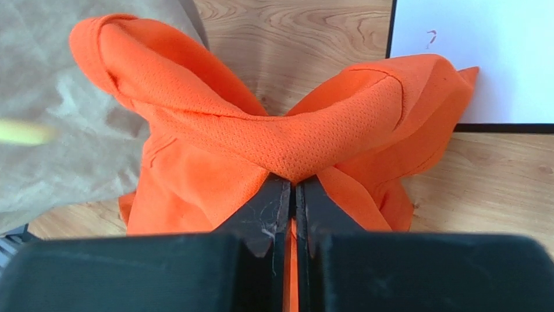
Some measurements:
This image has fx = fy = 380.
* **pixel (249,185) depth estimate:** 0.13m.
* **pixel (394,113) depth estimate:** 0.14m.
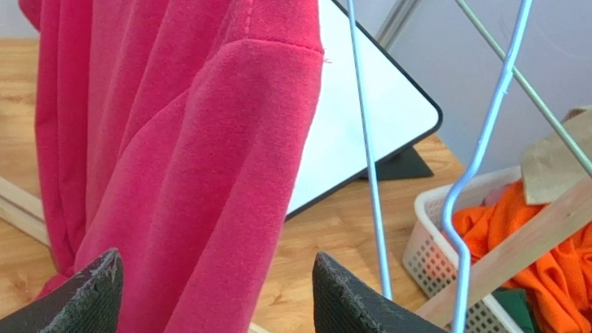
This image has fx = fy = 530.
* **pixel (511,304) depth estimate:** 0.62m.
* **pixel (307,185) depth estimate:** 0.64m.
